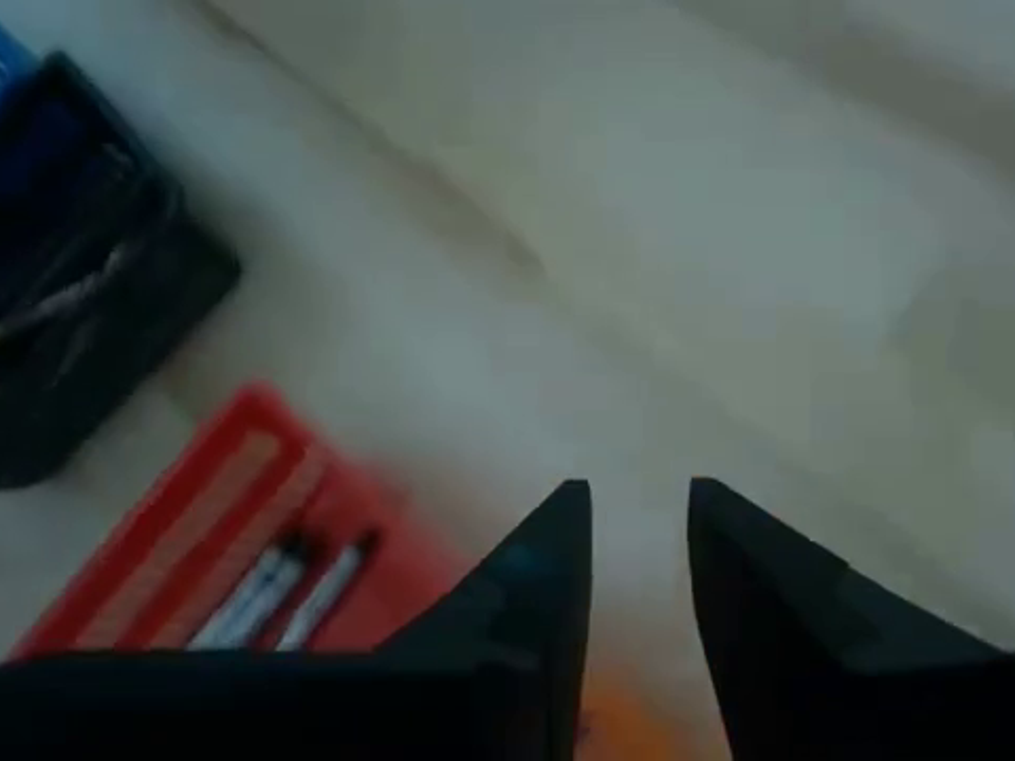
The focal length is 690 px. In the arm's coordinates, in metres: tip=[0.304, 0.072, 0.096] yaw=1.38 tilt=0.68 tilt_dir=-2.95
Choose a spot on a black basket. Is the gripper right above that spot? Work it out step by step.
Black basket: at (62, 273)
Where the gripper would land: (718, 532)
Offset right in the image ≈ -0.287 m
Offset up in the image ≈ 0.118 m
Image right, in the arm's axes = (cos(yaw), sin(yaw)) = (cos(1.38), sin(1.38)) = (0.190, 0.982)
Image up, in the arm's axes = (-sin(yaw), cos(yaw)) = (-0.982, 0.190)
Move = offset right × image right + offset up × image up = -0.287 × (0.190, 0.982) + 0.118 × (-0.982, 0.190) = (-0.170, -0.259) m
New position = tip + move = (0.304, 0.072) + (-0.170, -0.259) = (0.134, -0.187) m
Length of the move = √((-0.170)² + (-0.259)²) = 0.310 m
Lined up (within 0.02 m)? 0.310 ≥ 0.02, so no
